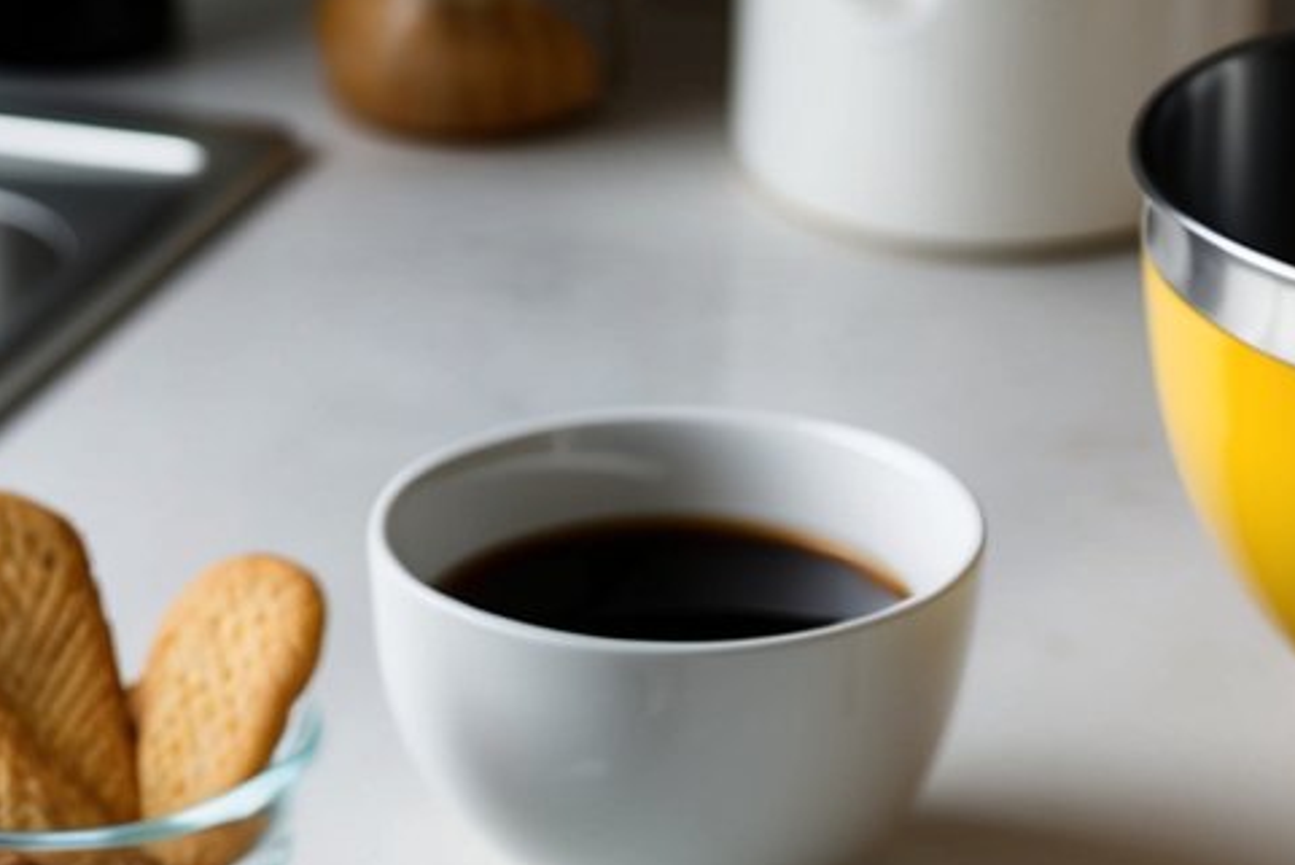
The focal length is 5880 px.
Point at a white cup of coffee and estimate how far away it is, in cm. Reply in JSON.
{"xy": [677, 645], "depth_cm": 120.8}
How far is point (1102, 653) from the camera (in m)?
1.407
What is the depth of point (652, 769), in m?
1.215
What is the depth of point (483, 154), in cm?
173.0
